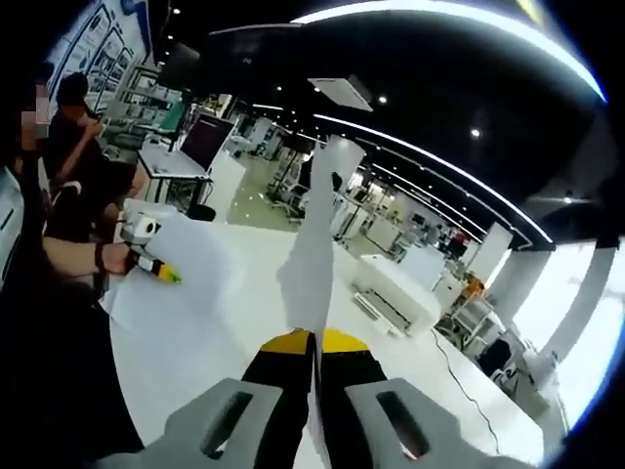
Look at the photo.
Query: Please estimate how far the white desk at (225, 342) lies from pixel (476, 177). Use meters. Number only.
Result: 4.32
Query: Compare the depth of pixel (293, 149) and the white desk at (225, 342). Which is farther?
Result: pixel (293, 149)
Query: Camera distance of pixel (222, 299)? Use meters. Number only.
Result: 0.45
Query: How distant is pixel (348, 175) from pixel (417, 195)? Use meters. Number only.
Result: 1.98
Query: Checking: how far is pixel (387, 177) from pixel (293, 149)? Use meters. Number only.
Result: 2.62
Query: How much farther from the viewer is pixel (348, 175) than pixel (387, 296)? Use meters. Number only.
Result: 4.48
